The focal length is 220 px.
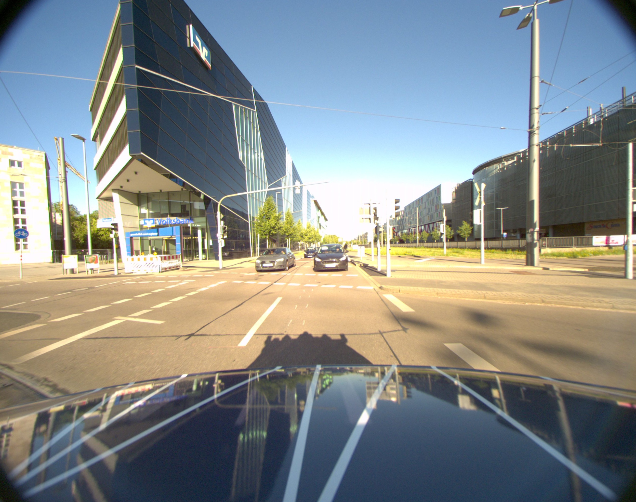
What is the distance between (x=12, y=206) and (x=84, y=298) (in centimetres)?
3901

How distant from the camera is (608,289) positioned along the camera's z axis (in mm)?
5293

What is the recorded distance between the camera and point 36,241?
99.5 feet

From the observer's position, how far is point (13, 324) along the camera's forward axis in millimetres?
5237

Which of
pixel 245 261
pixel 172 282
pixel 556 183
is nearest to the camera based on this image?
pixel 172 282

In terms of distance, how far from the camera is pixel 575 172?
4255 centimetres

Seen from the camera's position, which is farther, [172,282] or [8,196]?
[8,196]

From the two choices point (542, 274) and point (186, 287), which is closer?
point (542, 274)

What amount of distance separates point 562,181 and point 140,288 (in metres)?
69.0

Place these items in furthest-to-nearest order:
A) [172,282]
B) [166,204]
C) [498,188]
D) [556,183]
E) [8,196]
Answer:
1. [498,188]
2. [556,183]
3. [8,196]
4. [166,204]
5. [172,282]

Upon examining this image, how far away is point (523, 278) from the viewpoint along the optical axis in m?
6.89

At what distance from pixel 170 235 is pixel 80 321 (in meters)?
24.5

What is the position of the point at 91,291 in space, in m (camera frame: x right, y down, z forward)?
(-9.07, 1.53, 8.91)

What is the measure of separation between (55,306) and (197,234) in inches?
898

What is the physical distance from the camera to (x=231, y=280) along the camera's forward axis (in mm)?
10617

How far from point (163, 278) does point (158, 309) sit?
7.40m

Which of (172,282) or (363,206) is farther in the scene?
(363,206)

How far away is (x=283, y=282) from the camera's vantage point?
30.9 feet

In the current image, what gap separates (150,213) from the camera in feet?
93.5

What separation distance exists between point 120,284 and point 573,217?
67.5 meters

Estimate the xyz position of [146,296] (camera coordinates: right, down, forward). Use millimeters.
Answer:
(-5855, 1477, 7580)

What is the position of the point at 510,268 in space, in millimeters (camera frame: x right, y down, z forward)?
(7565, 576, 8833)

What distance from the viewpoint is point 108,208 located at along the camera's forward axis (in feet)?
92.3
